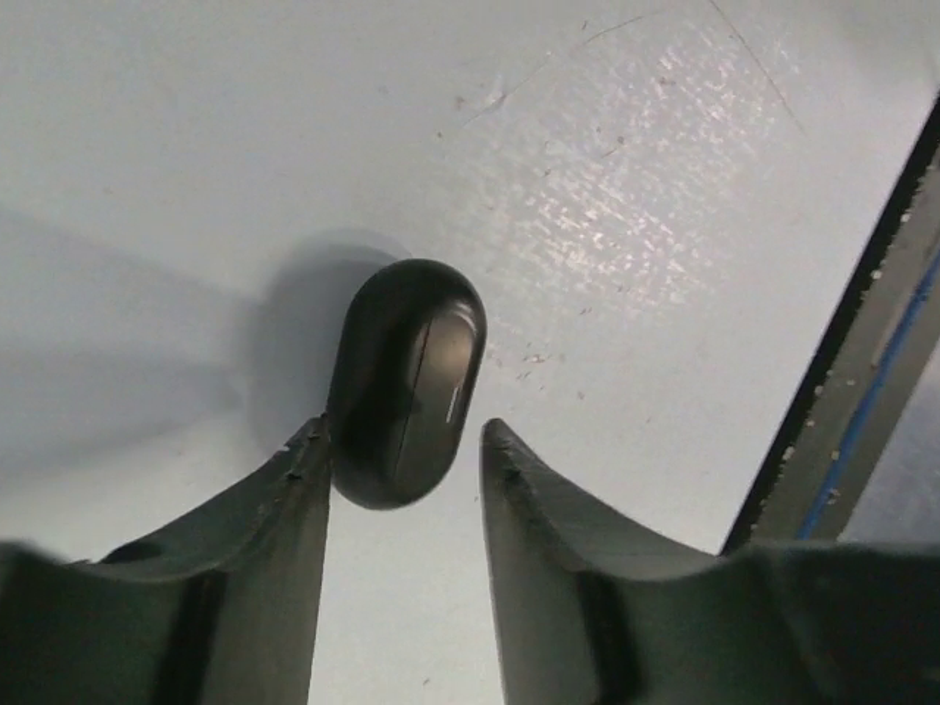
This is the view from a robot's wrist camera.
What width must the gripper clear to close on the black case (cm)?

3.6

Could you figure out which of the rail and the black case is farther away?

rail

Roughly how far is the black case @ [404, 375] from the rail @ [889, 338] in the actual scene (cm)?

34.6

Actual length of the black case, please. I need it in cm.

6.5

